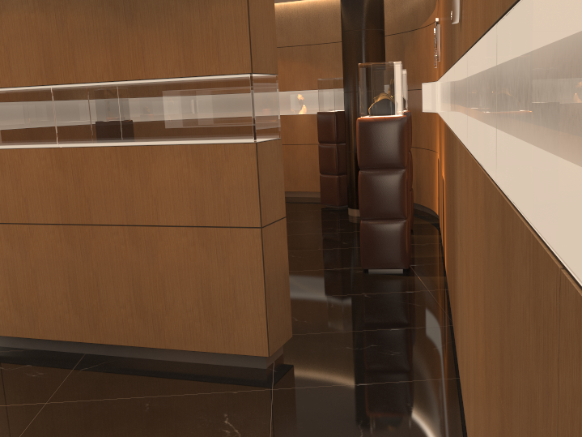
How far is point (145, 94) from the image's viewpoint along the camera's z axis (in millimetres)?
4531

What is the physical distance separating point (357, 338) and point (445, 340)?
62 cm

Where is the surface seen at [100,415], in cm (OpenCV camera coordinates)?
(-107, 110, 405)

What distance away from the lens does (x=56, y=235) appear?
4.95 meters

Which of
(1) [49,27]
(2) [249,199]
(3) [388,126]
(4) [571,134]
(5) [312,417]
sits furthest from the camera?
(3) [388,126]

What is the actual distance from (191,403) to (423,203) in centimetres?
684

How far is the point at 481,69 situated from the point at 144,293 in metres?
3.11

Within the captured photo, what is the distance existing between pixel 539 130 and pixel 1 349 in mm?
4974

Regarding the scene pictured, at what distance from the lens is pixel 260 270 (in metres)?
4.45

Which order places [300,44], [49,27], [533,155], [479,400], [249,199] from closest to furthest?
[533,155] → [479,400] → [249,199] → [49,27] → [300,44]

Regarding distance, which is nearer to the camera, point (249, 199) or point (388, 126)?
point (249, 199)

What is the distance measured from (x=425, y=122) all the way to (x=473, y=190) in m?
7.64

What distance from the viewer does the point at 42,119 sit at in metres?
4.84

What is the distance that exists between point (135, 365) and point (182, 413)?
913mm

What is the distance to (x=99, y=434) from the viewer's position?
12.5ft

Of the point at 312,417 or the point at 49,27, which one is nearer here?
the point at 312,417

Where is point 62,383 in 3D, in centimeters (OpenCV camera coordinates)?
(-144, 104, 456)

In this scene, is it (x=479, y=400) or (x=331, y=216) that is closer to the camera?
(x=479, y=400)

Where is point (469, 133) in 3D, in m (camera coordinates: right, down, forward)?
(0.73, -0.35, 2.93)

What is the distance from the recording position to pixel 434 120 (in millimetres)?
9558

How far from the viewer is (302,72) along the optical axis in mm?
12344

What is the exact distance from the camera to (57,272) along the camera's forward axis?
5005 mm

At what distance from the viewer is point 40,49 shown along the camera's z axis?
4.74m
